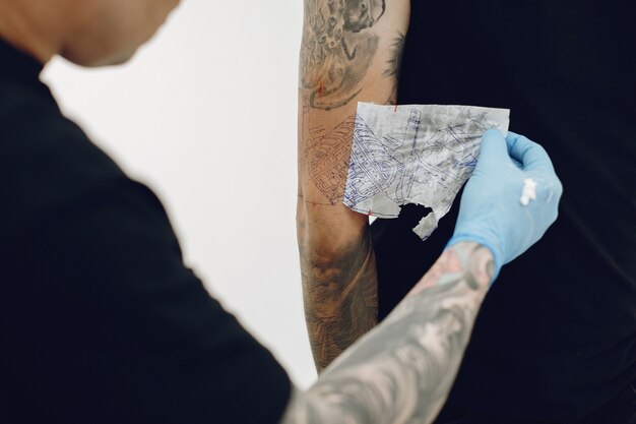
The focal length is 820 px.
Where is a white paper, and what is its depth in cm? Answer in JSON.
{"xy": [415, 158], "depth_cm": 85.4}
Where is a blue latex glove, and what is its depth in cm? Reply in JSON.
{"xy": [504, 197], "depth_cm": 75.2}
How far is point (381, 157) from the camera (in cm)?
86.1
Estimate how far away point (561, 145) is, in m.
0.799
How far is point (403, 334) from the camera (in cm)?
62.9
